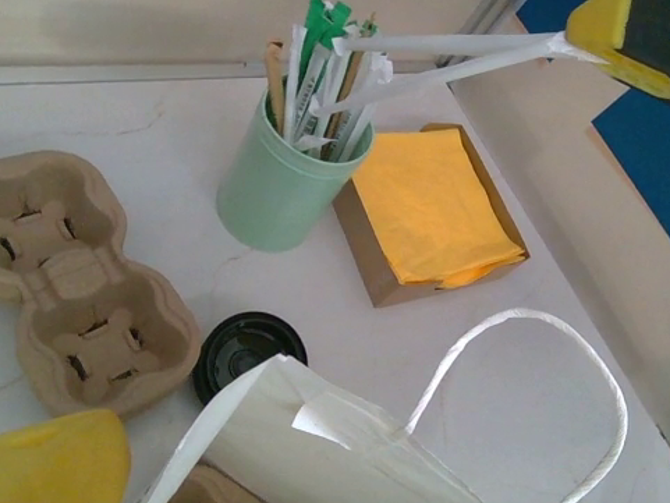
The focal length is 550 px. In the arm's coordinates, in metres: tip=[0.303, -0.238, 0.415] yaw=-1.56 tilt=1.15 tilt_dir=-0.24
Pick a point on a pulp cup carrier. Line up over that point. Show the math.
Pulp cup carrier: pixel (63, 269)
Spot straight below the gripper: below the image
Gap right in the image ~ -0.097 m
Gap up in the image ~ 0.180 m
Image right, in the arm's axes = (cos(yaw), sin(yaw)) = (cos(-1.56), sin(-1.56)) = (0.011, -1.000)
Image up, in the arm's axes = (-sin(yaw), cos(yaw)) = (1.000, 0.011)
Move = gap right * image right + gap up * image up = -0.097 * (0.011, -1.000) + 0.180 * (1.000, 0.011) = (0.179, 0.099) m
New position = tip + move = (0.303, -0.238) + (0.179, 0.099) = (0.482, -0.139) m
Length of the move = sqrt(0.179**2 + 0.099**2) = 0.205 m
Lined up before the move (within 0.02 m)? 0.205 >= 0.02, so no
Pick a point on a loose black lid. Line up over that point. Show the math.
Loose black lid: pixel (244, 353)
Spot straight below the gripper: below the image
Gap right in the image ~ 0.050 m
Gap up in the image ~ 0.167 m
Image right, in the arm's axes = (cos(yaw), sin(yaw)) = (cos(-1.56), sin(-1.56)) = (0.011, -1.000)
Image up, in the arm's axes = (-sin(yaw), cos(yaw)) = (1.000, 0.011)
Move = gap right * image right + gap up * image up = 0.050 * (0.011, -1.000) + 0.167 * (1.000, 0.011) = (0.168, -0.048) m
New position = tip + move = (0.303, -0.238) + (0.168, -0.048) = (0.471, -0.286) m
Length of the move = sqrt(0.168**2 + (-0.048)**2) = 0.175 m
Lined up before the move (within 0.02 m)? 0.175 >= 0.02, so no
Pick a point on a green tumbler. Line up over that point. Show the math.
Green tumbler: pixel (265, 199)
Spot straight below the gripper: below the image
Gap right in the image ~ 0.035 m
Gap up in the image ~ 0.295 m
Image right, in the arm's axes = (cos(yaw), sin(yaw)) = (cos(-1.56), sin(-1.56)) = (0.011, -1.000)
Image up, in the arm's axes = (-sin(yaw), cos(yaw)) = (1.000, 0.011)
Move = gap right * image right + gap up * image up = 0.035 * (0.011, -1.000) + 0.295 * (1.000, 0.011) = (0.295, -0.032) m
New position = tip + move = (0.303, -0.238) + (0.295, -0.032) = (0.598, -0.270) m
Length of the move = sqrt(0.295**2 + (-0.032)**2) = 0.297 m
Lined up before the move (within 0.02 m)? 0.297 >= 0.02, so no
